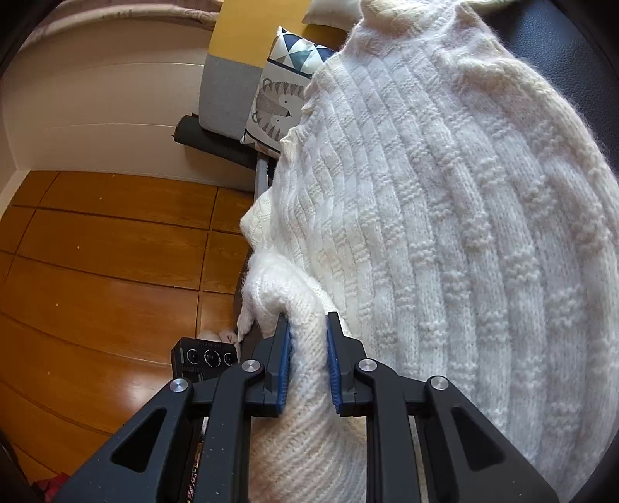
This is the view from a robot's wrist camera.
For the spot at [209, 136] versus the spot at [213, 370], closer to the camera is the spot at [213, 370].
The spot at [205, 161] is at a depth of 134.5 cm.
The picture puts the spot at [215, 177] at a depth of 148.4 cm.
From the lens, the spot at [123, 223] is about 111.1 cm away.
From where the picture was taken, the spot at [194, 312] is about 105.9 cm away.
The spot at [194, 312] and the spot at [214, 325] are 12.1 cm apart.
